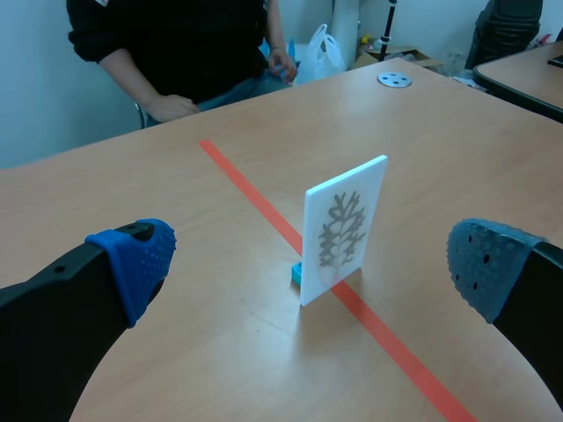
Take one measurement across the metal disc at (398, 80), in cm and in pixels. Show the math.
Actual span ≈ 7.6 cm
Edge pixels: (377, 80), (410, 80)
Span in the image = 410 - 377 = 33 px
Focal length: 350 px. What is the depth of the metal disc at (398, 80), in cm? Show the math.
Distance = focal length × actual span / span in the image = 350 × 7.6 / 33 = 80.6 cm
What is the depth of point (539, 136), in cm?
61.9
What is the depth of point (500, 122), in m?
0.654
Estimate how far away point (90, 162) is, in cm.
56.1
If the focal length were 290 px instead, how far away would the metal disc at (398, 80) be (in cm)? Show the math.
Distance = focal length × actual span / span in the image = 290 × 7.6 / 33 = 66.8 cm
